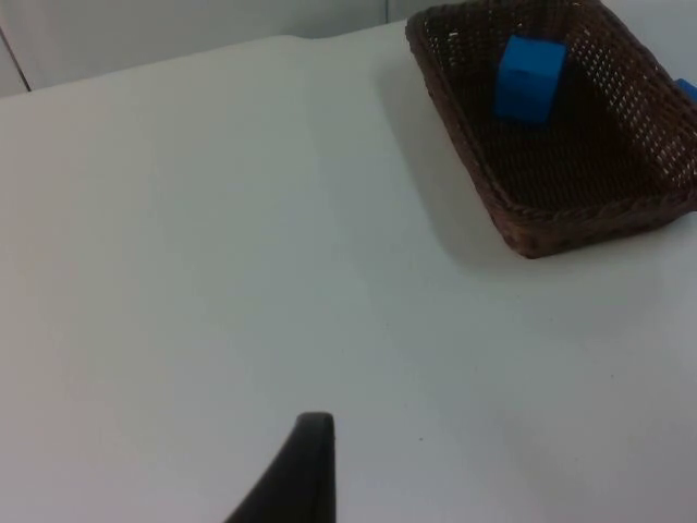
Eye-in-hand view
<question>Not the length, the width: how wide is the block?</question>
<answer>50 millimeters</answer>
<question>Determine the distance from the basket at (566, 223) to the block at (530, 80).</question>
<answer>168 millimeters</answer>
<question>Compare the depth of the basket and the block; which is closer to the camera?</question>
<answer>the basket</answer>
